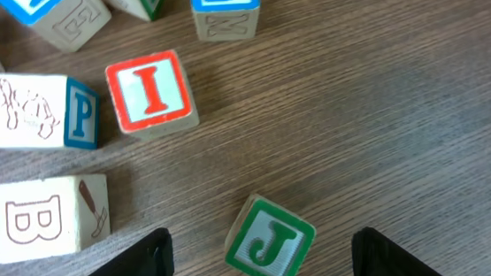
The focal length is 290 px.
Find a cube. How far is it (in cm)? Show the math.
Position in the image: (51, 210)
Opposite edges: (47, 178), (56, 255)
Apparent size = sqrt((56 - 47)**2 + (255 - 178)**2) = 78 px
Physical size ~ 3.0 cm
Distance = focal length * physical size / apparent size = 290 * 3.0 / 78 = 11.2 cm
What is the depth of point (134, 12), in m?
0.149
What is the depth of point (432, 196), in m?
0.163
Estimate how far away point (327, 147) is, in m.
0.159
